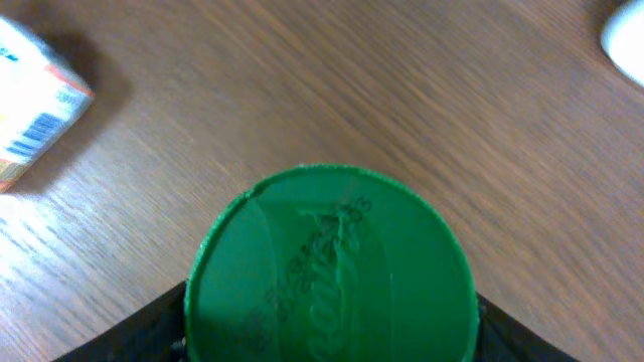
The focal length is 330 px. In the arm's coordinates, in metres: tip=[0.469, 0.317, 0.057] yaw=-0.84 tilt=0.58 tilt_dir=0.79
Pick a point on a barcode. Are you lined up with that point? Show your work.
Barcode: at (25, 147)
Where the gripper would land: (318, 299)
Offset right in the picture ≈ -0.143 m
Offset up in the picture ≈ 0.058 m
Picture right, in the arm's axes = (cos(yaw), sin(yaw)) = (cos(-0.84), sin(-0.84)) = (0.667, -0.745)
Picture up, in the arm's axes = (-sin(yaw), cos(yaw)) = (0.745, 0.667)
Move = offset right · picture right + offset up · picture up = -0.143 · (0.667, -0.745) + 0.058 · (0.745, 0.667) = (-0.052, 0.145) m
Target = tip + move = (0.469, 0.317) + (-0.052, 0.145) = (0.417, 0.462) m
Distance to move = √((-0.052)² + 0.145²) = 0.154 m
Lined up (within 0.02 m)? 0.154 ≥ 0.02, so no
